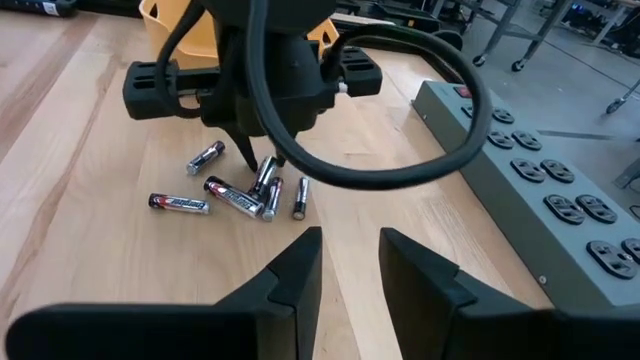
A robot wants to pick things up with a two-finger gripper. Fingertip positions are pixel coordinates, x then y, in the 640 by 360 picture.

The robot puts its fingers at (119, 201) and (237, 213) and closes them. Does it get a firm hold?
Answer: No

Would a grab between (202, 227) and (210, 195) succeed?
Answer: No

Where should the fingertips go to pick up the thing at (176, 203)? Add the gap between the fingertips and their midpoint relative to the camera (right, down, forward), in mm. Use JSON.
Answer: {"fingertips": [[174, 223], [185, 192]], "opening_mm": 30, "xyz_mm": [-106, 18, 241]}

